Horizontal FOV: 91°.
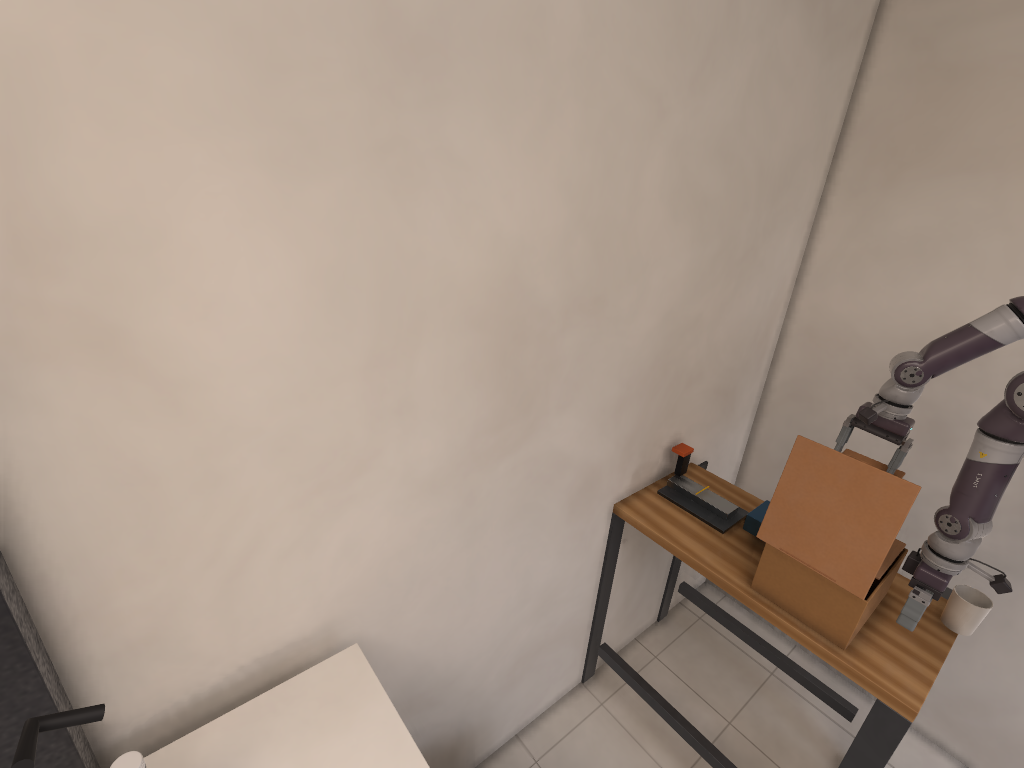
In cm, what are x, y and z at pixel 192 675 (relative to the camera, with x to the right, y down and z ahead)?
(-50.7, 46.2, 80.3)

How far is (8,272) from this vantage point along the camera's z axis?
0.506 metres

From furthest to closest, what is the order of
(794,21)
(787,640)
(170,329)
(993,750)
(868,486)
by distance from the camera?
(787,640), (993,750), (794,21), (868,486), (170,329)

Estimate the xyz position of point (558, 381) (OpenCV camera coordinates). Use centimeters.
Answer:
(10.2, -0.5, 111.0)

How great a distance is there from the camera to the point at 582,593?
61.15 inches

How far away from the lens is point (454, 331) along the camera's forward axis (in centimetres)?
88.2

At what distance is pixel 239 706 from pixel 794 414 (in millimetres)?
1798

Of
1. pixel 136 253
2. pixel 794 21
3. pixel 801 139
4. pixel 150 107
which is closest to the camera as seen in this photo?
pixel 150 107

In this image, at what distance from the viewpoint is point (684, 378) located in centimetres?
146.4

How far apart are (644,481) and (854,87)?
130.1 centimetres

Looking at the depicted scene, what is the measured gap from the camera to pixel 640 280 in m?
1.163

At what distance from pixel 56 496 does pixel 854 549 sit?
1.312 meters

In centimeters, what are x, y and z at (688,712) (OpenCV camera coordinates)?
(60.0, 111.7, 172.2)

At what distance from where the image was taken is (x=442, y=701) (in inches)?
50.48

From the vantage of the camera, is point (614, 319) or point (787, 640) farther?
point (787, 640)

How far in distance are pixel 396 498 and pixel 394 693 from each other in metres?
0.534

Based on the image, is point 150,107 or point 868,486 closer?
point 150,107

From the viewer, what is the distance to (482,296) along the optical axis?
89.2 cm

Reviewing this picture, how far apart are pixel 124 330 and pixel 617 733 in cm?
178.2

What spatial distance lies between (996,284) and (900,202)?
32.5 centimetres

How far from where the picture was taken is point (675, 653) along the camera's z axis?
192.6 centimetres

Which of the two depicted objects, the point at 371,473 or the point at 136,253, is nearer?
the point at 136,253

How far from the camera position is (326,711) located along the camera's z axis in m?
0.808
